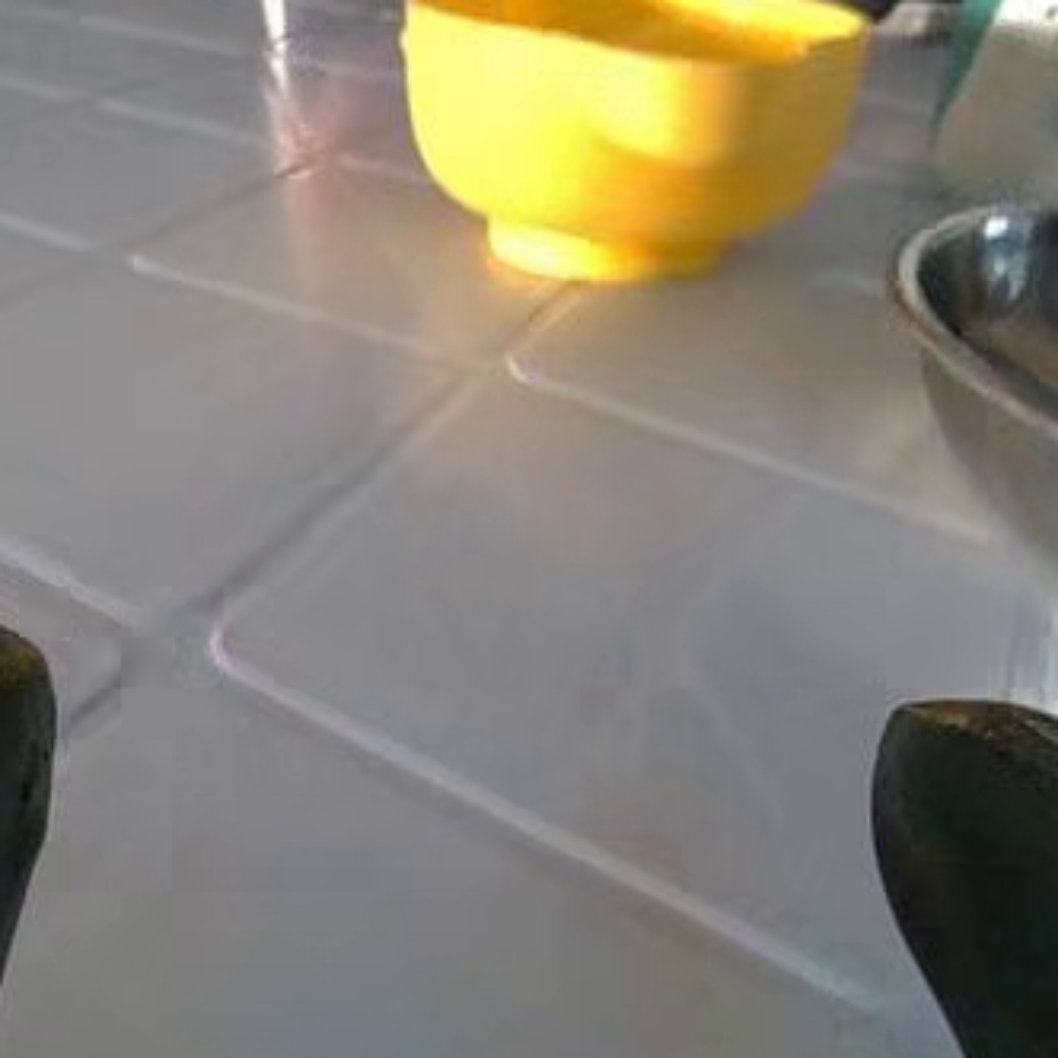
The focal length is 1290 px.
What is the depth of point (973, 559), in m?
0.21
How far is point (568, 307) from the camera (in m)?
0.29
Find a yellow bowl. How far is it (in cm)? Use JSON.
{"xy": [635, 119], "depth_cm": 25.7}
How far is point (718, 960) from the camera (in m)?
0.14
